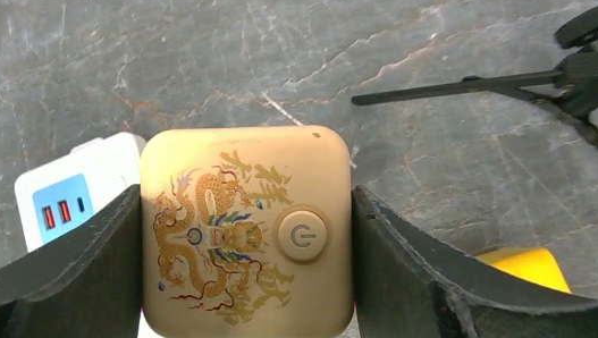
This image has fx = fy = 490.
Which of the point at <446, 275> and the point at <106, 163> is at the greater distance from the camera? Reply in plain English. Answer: Between the point at <446, 275> and the point at <106, 163>, the one lying at greater depth is the point at <106, 163>.
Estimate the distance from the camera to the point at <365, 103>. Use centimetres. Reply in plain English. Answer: The camera is separated from the point at <365, 103> by 27.7 centimetres.
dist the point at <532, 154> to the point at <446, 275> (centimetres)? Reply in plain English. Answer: In the real scene, the point at <532, 154> and the point at <446, 275> are separated by 20.6 centimetres, point to point.
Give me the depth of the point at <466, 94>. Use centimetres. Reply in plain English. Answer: Looking through the camera, the point at <466, 94> is about 27.4 centimetres away.
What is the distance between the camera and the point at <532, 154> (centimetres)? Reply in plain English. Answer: Measured from the camera, the point at <532, 154> is 26.6 centimetres away.
